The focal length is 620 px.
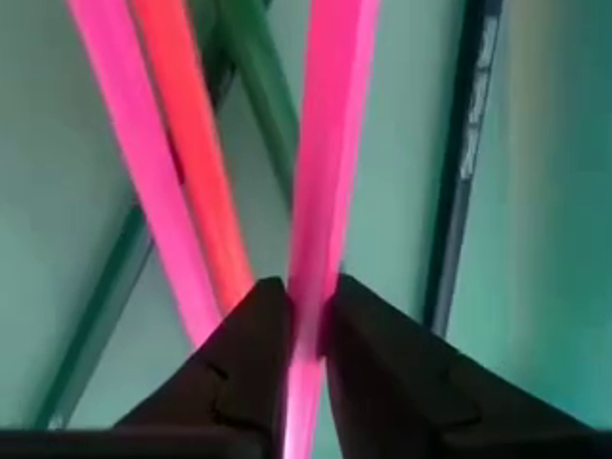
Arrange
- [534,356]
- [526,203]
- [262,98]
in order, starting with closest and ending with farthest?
[262,98] → [526,203] → [534,356]

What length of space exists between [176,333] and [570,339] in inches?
4.22

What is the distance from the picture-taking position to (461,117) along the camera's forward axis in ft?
0.44

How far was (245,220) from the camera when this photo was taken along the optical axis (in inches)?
5.00

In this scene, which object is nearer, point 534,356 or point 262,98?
point 262,98

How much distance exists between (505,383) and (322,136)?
37mm

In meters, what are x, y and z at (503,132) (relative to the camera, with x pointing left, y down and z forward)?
(-0.043, -0.021, 0.139)

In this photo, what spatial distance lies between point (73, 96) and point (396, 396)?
7.0cm

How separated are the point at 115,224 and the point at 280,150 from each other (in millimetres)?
35

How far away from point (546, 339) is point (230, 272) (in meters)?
0.10

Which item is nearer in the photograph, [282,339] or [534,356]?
[282,339]

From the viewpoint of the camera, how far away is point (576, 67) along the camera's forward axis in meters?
0.13

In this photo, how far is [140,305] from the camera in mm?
128

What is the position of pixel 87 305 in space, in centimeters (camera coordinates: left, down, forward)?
(4.5, 1.6, 12.5)

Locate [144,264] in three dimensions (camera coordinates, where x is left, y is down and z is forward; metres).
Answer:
(0.033, 0.007, 0.123)

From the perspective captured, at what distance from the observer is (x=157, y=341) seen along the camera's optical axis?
0.446 ft

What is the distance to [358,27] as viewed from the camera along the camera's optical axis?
2.92 inches

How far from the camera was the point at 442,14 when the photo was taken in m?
0.12

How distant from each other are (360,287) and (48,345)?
6.9 centimetres

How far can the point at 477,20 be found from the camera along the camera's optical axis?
0.12 m

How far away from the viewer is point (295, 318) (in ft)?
0.33

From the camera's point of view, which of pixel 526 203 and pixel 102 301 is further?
pixel 526 203

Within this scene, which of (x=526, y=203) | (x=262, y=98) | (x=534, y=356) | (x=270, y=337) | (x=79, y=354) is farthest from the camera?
(x=534, y=356)
